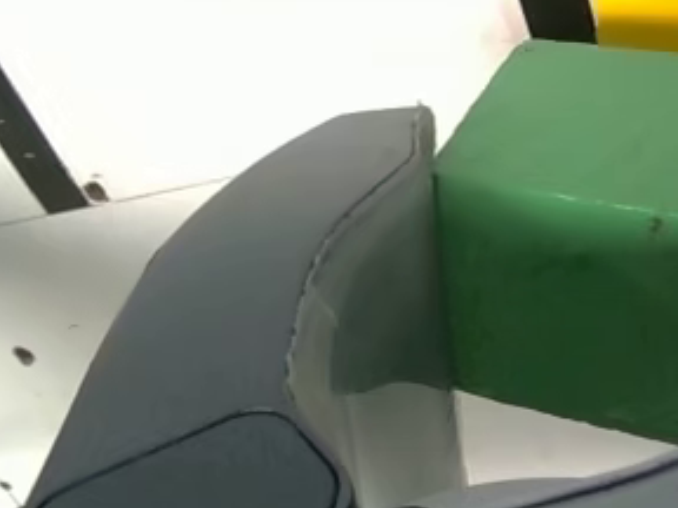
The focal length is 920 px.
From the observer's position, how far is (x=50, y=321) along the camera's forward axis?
0.381 metres

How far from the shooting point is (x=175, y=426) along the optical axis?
79 millimetres

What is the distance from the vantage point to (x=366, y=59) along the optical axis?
0.268 metres

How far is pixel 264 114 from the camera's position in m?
0.290

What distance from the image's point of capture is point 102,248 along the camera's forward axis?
0.347 metres

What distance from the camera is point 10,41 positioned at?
0.987ft

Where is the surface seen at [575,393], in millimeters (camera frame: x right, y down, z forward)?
(32, 19, 121)

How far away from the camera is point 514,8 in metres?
0.245

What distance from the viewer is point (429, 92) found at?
0.268 meters

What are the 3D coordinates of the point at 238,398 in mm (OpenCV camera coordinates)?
(-8, 12, 80)

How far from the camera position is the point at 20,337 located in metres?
0.393
